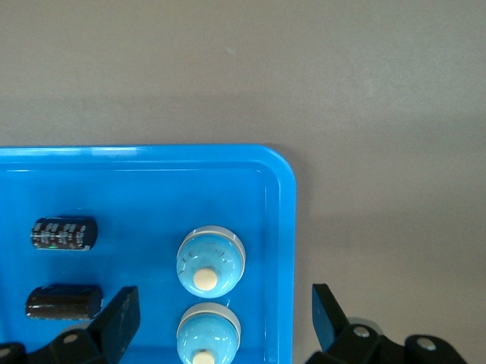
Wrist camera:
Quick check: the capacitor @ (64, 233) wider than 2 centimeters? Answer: yes
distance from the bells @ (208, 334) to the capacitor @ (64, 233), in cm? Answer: ~15.7 centimeters
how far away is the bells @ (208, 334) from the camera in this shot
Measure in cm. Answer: ~26.9 centimeters
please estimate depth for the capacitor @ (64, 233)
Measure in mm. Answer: ~257 millimeters
